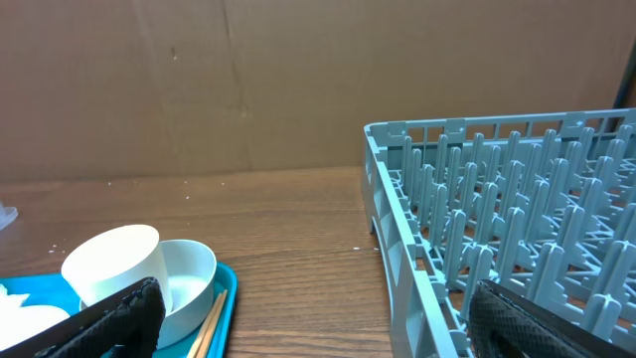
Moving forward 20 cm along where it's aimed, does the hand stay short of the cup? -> Nope
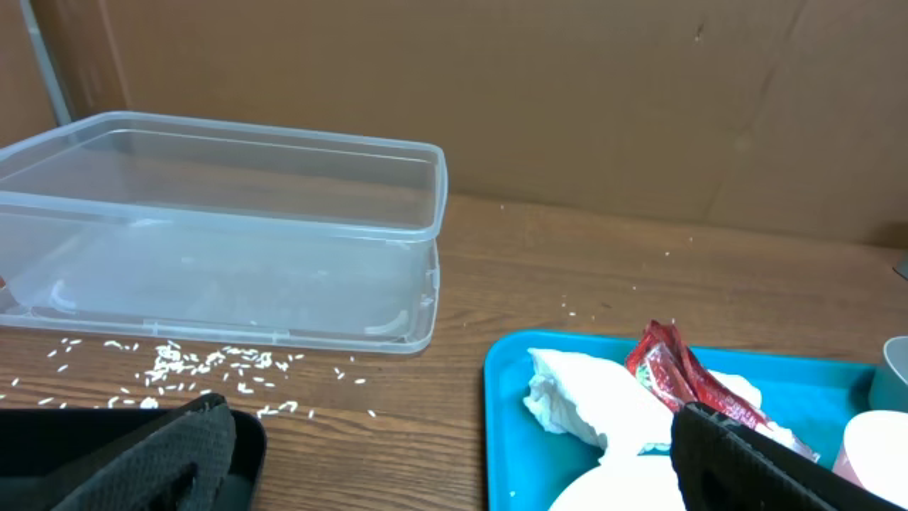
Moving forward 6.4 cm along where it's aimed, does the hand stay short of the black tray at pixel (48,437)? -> Yep
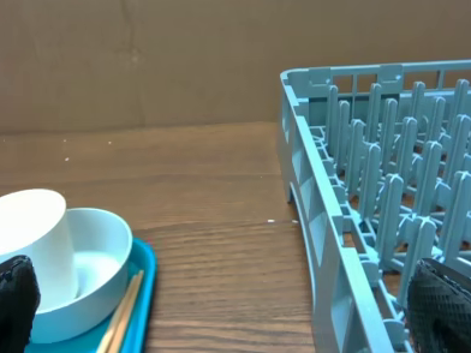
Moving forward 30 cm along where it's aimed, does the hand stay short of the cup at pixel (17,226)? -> Nope
